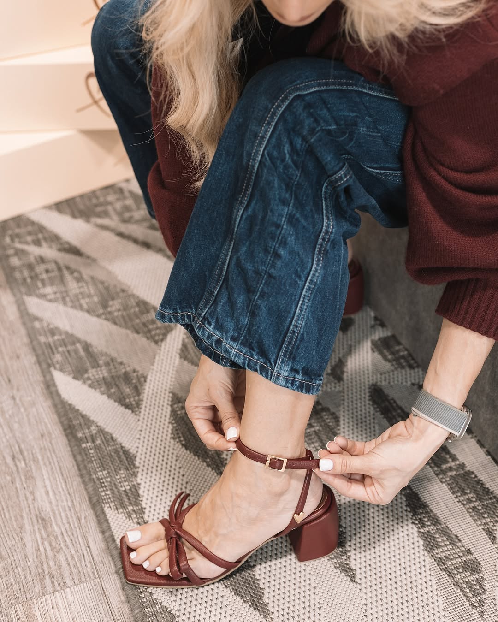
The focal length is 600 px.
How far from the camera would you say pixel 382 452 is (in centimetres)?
68

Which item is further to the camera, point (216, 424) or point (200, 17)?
point (216, 424)

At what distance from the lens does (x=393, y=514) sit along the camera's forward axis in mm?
816

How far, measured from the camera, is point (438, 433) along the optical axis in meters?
0.69

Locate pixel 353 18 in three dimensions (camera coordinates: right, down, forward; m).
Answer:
(0.10, -0.27, 0.55)

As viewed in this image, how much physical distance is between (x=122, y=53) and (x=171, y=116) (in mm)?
263

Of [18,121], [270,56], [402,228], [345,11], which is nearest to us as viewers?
[345,11]

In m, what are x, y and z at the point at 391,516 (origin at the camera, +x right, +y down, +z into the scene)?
(0.19, 0.28, 0.81)

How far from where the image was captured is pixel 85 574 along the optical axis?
77cm

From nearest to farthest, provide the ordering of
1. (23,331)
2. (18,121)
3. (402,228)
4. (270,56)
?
(270,56) → (402,228) → (23,331) → (18,121)

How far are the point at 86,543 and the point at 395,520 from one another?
0.41 meters

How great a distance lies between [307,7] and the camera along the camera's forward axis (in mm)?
541

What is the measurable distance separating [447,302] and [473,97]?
22 cm

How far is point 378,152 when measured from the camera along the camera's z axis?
64 centimetres

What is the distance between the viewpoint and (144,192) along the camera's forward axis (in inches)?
41.1

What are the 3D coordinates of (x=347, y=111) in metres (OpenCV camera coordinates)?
(0.10, -0.20, 0.60)

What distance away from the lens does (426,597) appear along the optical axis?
0.73m

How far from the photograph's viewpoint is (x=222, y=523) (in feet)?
2.38

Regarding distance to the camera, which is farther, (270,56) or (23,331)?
(23,331)

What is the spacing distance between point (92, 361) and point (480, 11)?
2.61 feet

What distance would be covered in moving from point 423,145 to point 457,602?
21.0 inches
